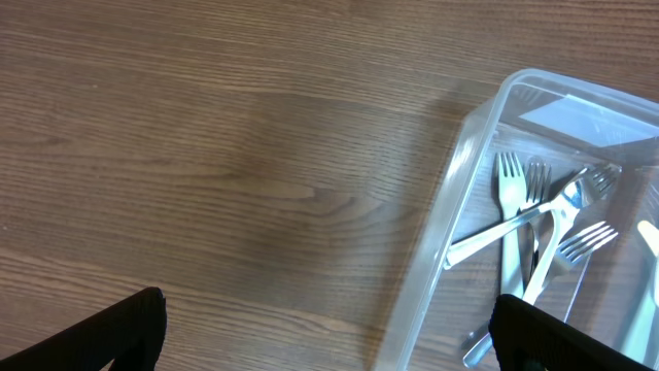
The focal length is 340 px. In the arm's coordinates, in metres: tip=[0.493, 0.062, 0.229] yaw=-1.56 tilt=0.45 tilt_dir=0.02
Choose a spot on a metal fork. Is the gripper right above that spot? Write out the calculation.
Metal fork: at (575, 248)
Where the gripper would land: (331, 220)
Offset right in the picture ≈ 0.239 m
Offset up in the picture ≈ -0.026 m
Picture right, in the arm's axes = (cos(yaw), sin(yaw)) = (cos(-1.56), sin(-1.56)) = (0.011, -1.000)
Picture up, in the arm's axes = (-sin(yaw), cos(yaw)) = (1.000, 0.011)
Move = offset right × picture right + offset up × picture up = 0.239 × (0.011, -1.000) + (-0.026) × (1.000, 0.011) = (-0.023, -0.239) m
Goal = tip + move = (0.493, 0.062) + (-0.023, -0.239) = (0.470, -0.177) m
Distance to move = √((-0.023)² + (-0.239)²) = 0.240 m
Lined up (within 0.02 m)? 0.240 ≥ 0.02, so no
